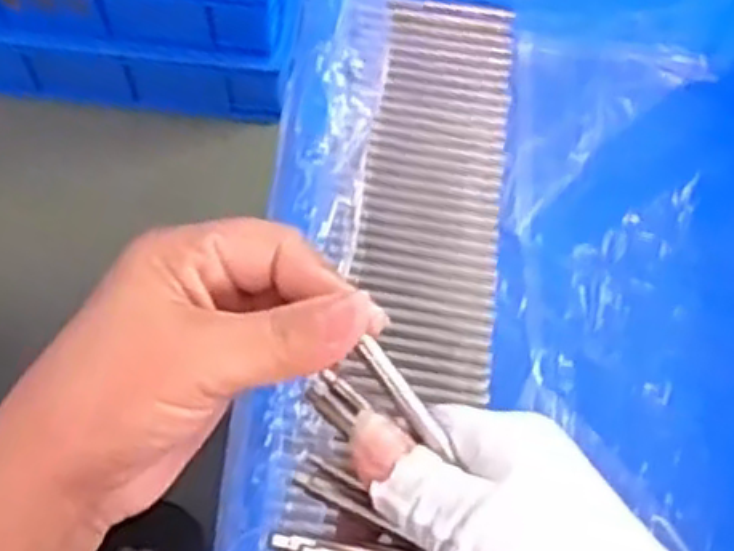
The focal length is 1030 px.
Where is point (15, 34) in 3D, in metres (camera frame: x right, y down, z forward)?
(-0.305, -0.209, 0.883)

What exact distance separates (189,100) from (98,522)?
2.204 feet

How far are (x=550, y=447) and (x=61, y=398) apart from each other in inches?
6.00

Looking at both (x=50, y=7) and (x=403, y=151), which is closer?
(x=403, y=151)

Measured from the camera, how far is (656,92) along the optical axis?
631mm

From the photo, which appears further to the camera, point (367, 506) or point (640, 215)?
point (640, 215)

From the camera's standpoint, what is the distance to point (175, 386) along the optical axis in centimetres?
31.5

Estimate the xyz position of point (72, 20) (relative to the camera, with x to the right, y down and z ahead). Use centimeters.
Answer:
(-25.0, -21.8, 86.5)

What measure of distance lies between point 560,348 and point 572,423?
4.3cm

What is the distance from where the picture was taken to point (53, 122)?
968mm

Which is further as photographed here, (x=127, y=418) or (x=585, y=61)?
(x=585, y=61)

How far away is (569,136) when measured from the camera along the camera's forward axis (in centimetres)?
62.9

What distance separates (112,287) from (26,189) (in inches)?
26.37

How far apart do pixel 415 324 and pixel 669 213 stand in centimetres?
17.6

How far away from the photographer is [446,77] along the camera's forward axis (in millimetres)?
596

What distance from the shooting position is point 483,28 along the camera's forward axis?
0.60m

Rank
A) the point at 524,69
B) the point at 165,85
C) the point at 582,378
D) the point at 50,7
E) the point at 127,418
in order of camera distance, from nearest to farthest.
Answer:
the point at 127,418 < the point at 582,378 < the point at 524,69 < the point at 50,7 < the point at 165,85

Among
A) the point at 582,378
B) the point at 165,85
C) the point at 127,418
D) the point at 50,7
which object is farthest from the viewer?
the point at 165,85

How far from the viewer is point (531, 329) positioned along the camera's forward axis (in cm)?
58.9

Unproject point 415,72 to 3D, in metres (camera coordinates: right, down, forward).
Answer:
(0.029, -0.119, 0.594)

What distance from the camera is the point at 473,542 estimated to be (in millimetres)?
309

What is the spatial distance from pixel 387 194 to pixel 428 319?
0.07 meters

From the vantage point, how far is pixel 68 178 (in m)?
0.96
